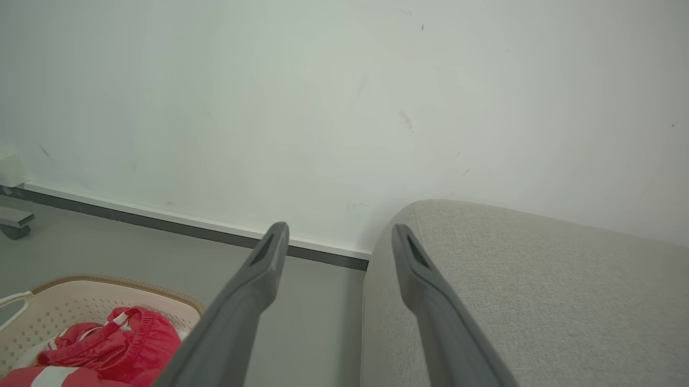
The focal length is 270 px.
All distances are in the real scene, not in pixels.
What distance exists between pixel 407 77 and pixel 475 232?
319 millimetres

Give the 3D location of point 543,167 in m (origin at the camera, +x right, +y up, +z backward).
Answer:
(0.433, 0.103, -0.557)

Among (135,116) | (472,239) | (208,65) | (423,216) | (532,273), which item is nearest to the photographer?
(532,273)

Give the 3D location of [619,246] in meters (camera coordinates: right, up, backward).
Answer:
(0.411, -0.047, -0.369)

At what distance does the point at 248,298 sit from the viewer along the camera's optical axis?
76 millimetres

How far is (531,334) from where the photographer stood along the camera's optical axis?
238 mm

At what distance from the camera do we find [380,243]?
51.0 cm

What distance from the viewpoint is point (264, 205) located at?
683 millimetres

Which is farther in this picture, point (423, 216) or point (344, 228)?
point (344, 228)

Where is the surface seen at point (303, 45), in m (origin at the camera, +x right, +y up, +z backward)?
(-0.075, 0.316, -0.486)

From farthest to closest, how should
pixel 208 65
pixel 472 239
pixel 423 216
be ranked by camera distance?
pixel 208 65, pixel 423 216, pixel 472 239

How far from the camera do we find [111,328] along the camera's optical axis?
0.414 meters

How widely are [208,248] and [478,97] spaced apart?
755 millimetres

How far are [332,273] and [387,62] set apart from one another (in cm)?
52.8

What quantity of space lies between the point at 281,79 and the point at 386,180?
0.307m

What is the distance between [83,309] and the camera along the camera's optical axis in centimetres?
44.3

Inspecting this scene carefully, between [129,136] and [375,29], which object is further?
[129,136]

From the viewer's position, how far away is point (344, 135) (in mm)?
567

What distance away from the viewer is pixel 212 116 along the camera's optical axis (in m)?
0.572

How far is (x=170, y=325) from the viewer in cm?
42.5

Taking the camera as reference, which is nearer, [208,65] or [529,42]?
[529,42]

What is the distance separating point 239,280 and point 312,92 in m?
0.521

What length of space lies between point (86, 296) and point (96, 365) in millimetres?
140
